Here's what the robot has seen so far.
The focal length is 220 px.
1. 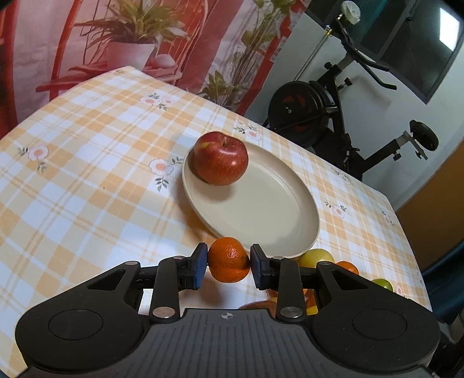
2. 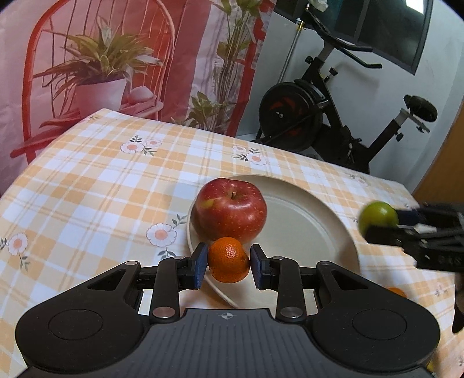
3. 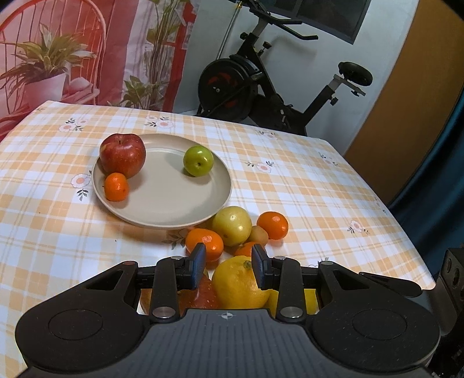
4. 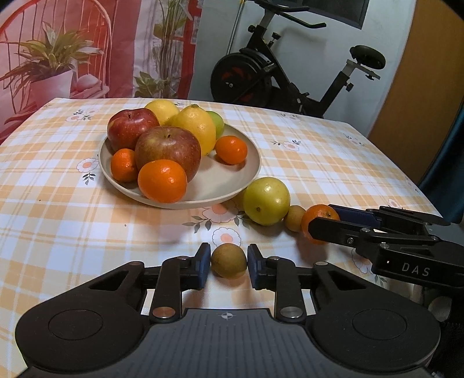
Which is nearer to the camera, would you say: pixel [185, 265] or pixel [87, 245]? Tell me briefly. Going with pixel [185, 265].
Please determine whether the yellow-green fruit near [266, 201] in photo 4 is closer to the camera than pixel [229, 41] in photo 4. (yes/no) Yes.
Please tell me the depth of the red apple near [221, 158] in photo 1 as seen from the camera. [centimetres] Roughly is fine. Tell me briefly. About 23cm.
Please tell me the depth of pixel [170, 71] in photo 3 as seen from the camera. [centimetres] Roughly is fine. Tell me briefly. Somewhere near 87cm.
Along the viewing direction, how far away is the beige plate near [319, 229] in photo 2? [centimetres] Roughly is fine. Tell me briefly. Around 26cm.
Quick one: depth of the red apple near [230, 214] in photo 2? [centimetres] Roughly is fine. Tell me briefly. Roughly 18cm from the viewpoint.
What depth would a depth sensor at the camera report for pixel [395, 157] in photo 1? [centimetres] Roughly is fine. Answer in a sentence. Its depth is about 91cm.
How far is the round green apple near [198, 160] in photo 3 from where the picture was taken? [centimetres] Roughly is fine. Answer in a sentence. The depth is 30cm.
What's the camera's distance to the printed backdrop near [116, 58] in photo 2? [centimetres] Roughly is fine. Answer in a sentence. It's roughly 38cm from the lens.
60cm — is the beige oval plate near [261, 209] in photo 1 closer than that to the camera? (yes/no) Yes.
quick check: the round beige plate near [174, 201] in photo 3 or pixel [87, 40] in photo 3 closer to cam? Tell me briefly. the round beige plate near [174, 201] in photo 3
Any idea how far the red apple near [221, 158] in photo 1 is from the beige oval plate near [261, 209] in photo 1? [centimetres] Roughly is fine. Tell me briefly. approx 9cm
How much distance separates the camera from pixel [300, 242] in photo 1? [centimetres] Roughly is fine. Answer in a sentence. The camera is 25cm from pixel [300, 242] in photo 1.
